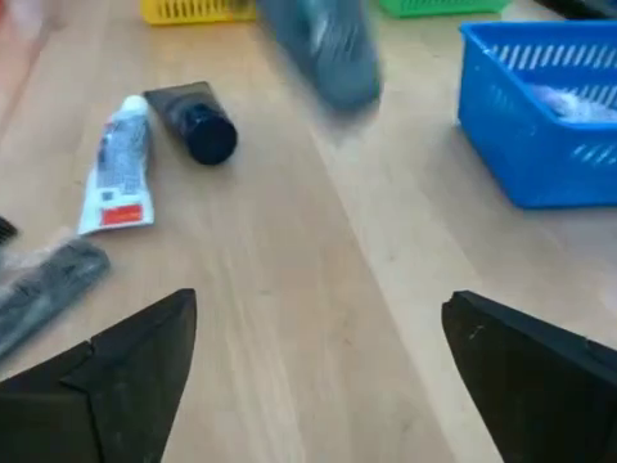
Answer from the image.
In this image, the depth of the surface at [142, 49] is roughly 34 centimetres.
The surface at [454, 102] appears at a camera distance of 31 centimetres.
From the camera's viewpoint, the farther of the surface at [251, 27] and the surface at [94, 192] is the surface at [251, 27].
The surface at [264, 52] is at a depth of 35 centimetres.
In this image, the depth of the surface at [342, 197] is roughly 23 centimetres.
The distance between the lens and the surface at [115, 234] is 19 centimetres.
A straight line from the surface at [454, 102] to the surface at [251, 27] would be 20 centimetres long.
